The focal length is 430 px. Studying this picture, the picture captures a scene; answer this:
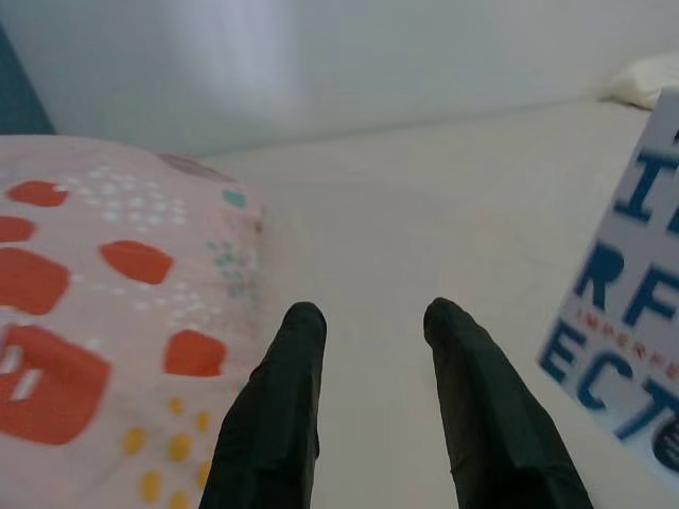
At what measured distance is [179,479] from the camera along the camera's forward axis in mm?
247

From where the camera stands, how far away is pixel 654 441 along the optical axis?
0.243 meters

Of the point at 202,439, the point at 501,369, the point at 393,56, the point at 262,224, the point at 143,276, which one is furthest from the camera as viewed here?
the point at 393,56

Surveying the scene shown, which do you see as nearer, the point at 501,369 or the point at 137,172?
the point at 501,369

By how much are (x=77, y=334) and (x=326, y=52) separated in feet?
2.491

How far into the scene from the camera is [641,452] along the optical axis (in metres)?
0.251

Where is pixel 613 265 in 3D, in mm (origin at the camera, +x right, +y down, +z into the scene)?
(165, 7, 261)

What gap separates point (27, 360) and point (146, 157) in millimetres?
366

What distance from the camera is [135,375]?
0.275m

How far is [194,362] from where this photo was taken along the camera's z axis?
1.050 feet

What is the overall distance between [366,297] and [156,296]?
241mm

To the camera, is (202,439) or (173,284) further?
(173,284)

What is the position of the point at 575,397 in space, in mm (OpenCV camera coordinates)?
(158, 96, 291)

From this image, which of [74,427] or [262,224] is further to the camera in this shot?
[262,224]

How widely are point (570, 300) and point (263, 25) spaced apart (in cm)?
76.7

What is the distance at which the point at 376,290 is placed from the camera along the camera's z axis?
1.703 feet

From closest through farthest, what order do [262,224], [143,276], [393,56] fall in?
1. [143,276]
2. [262,224]
3. [393,56]

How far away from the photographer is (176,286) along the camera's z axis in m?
0.369

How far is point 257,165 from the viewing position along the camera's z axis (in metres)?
0.833

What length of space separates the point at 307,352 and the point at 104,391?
0.737 feet

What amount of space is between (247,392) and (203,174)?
56.9cm

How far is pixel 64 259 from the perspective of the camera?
12.80 inches

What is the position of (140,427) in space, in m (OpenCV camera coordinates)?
(-0.117, 0.101, 0.251)
